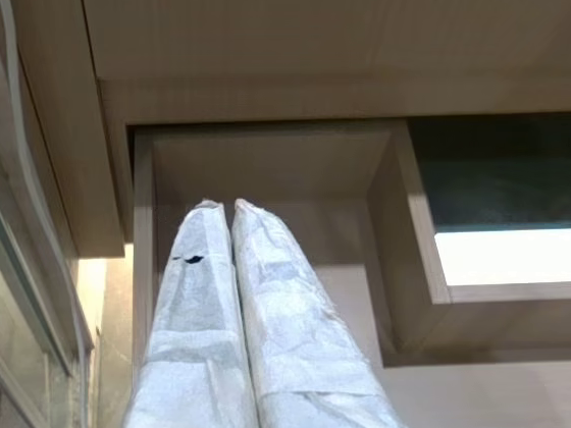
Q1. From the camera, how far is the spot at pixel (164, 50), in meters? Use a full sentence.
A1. Measured from the camera, the spot at pixel (164, 50) is 0.553 meters away.

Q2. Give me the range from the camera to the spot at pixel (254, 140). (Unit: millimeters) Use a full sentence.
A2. Looking through the camera, the spot at pixel (254, 140) is about 703 millimeters away.

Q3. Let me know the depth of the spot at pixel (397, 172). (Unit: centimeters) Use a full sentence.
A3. The distance between the lens and the spot at pixel (397, 172) is 70.2 centimeters.

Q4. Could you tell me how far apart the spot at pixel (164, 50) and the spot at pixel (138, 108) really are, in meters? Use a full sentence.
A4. A straight line from the spot at pixel (164, 50) to the spot at pixel (138, 108) would be 0.086 meters long.

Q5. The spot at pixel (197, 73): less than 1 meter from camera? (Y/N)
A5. Y

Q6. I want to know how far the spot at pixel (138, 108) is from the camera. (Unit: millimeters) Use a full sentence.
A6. The spot at pixel (138, 108) is at a depth of 621 millimeters.

